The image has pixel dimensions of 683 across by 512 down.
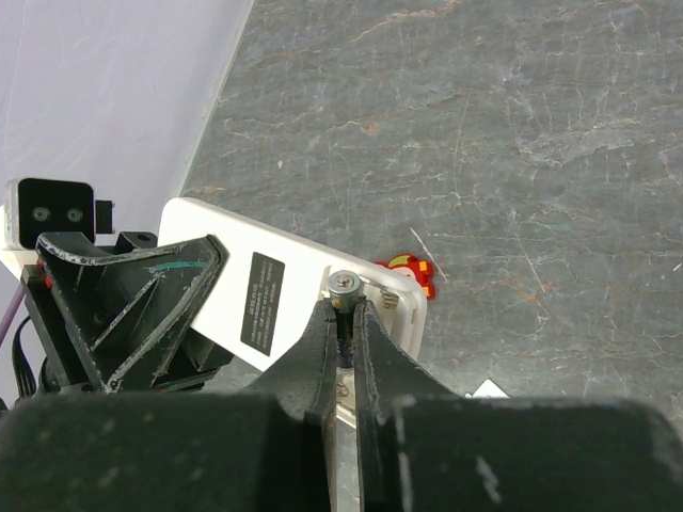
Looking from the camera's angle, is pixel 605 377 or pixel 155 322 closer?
pixel 155 322

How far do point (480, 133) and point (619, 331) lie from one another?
228mm

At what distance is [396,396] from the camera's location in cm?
7.5

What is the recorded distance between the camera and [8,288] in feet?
1.864

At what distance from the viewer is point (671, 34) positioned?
40.6cm

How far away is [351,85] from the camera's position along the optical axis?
0.559 meters

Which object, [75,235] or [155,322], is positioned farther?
[75,235]

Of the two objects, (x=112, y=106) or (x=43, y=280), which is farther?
(x=112, y=106)

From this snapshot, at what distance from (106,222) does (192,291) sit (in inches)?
5.78

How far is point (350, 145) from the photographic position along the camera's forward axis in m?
0.538

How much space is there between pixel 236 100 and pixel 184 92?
0.110 m

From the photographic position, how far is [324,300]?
5.67 inches

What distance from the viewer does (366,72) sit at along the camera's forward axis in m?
0.554

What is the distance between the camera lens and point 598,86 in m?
0.425

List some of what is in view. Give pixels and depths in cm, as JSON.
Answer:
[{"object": "battery", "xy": [343, 284], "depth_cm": 14.1}]

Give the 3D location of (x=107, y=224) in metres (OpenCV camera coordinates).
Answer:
(-0.151, -0.020, 0.299)

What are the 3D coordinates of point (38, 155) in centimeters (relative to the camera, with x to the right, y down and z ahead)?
(-36.4, -12.1, 55.9)

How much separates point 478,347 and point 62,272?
33.6cm
